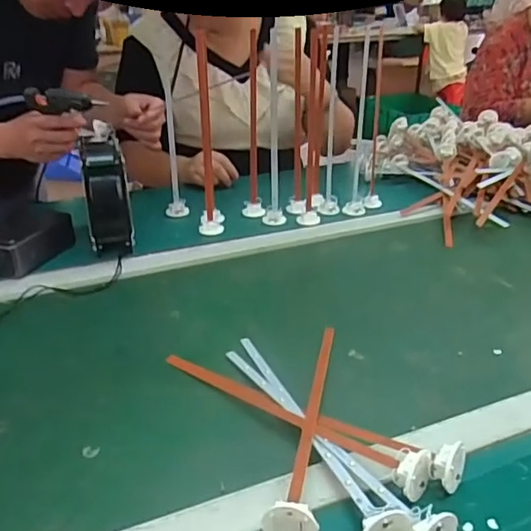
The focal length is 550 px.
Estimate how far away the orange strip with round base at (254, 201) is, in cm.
89.4
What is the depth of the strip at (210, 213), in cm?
83.0
